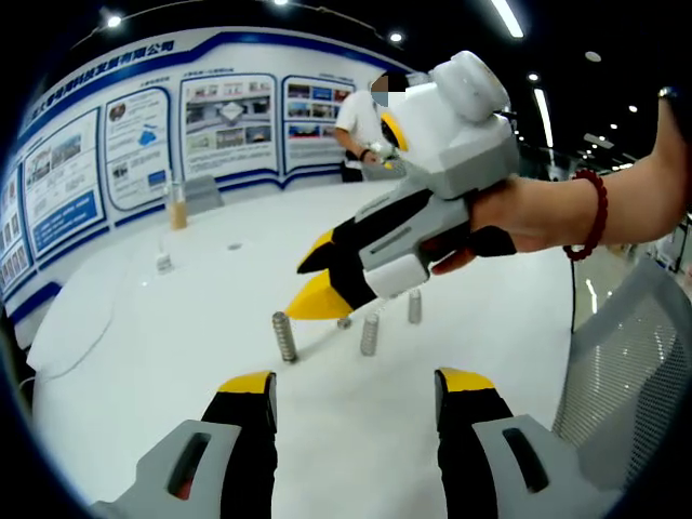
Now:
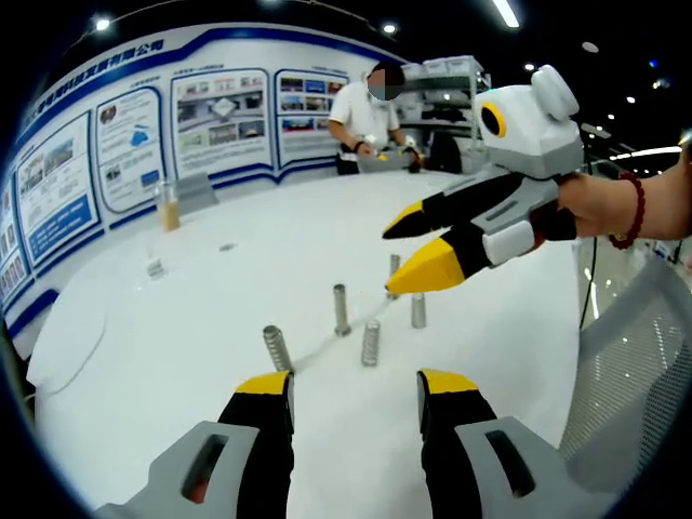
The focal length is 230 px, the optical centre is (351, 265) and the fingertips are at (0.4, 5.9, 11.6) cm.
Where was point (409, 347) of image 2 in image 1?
[405, 339]
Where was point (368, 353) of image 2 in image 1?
[367, 344]
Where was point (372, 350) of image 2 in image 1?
[371, 342]
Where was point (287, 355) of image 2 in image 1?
[292, 342]
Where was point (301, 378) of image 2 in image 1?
[304, 366]
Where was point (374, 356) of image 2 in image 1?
[372, 347]
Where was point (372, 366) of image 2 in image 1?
[371, 355]
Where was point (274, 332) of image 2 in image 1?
[282, 318]
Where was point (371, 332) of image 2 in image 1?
[370, 325]
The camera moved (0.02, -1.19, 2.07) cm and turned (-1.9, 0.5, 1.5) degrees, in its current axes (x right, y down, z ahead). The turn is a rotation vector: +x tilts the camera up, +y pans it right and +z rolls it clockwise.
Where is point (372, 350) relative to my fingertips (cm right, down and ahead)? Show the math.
Same point in image 1: (371, 342)
Lens distortion: too large to triangulate
Depth: about 20.5 cm
Right of the camera: about 2.0 cm
Down from the camera: about 8.0 cm
Offset = (right, down, depth) - fingertips = (2.0, 8.0, 20.5) - (0.4, 5.9, 11.6) = (1.6, 2.1, 8.9) cm
Between the fingers? no
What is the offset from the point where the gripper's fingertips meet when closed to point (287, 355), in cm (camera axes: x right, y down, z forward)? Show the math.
Same point in image 1: (292, 342)
Lens distortion: too large to triangulate
Depth: about 18.0 cm
Right of the camera: about -5.5 cm
Down from the camera: about 7.7 cm
Offset = (right, down, depth) - fingertips = (-5.5, 7.7, 18.0) - (0.4, 5.9, 11.6) = (-5.9, 1.8, 6.4) cm
Between the fingers? no
